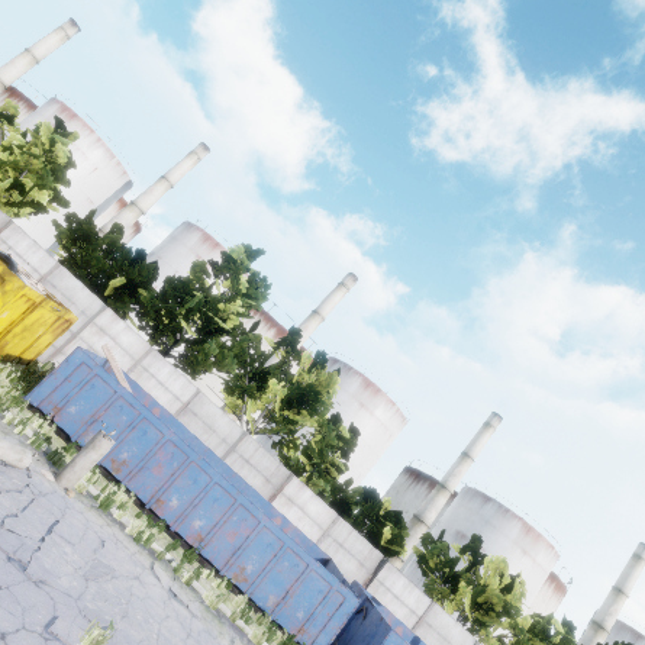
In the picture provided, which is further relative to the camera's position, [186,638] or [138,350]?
[138,350]

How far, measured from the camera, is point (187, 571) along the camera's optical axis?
37.9 feet

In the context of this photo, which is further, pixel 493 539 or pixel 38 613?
pixel 493 539

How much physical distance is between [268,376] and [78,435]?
1546 cm

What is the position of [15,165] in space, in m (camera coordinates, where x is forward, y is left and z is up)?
(22.54, 15.21, 7.69)

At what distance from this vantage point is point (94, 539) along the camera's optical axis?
9.71 metres

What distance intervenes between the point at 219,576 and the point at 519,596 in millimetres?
19429

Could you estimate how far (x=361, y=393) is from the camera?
5319 centimetres

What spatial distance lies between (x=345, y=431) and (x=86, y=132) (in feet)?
154

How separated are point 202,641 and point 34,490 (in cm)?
473

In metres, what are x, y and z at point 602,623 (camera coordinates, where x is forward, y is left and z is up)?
(54.33, -32.37, -35.11)

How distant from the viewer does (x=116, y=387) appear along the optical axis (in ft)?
45.9

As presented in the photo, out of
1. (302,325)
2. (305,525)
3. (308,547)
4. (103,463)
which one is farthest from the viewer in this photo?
(302,325)

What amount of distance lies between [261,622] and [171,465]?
5172mm

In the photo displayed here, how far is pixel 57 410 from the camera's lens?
1354 centimetres

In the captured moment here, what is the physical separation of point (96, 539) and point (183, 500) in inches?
163

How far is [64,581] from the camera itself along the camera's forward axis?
24.7 feet

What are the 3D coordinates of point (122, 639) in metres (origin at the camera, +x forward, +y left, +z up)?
(7.43, 3.31, -5.24)

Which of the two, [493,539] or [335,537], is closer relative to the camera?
[335,537]

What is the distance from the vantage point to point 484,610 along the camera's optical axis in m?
23.3

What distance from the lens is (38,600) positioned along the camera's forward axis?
6636mm

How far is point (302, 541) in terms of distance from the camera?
18271mm

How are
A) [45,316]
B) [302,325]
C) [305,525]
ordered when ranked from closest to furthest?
[45,316] → [305,525] → [302,325]
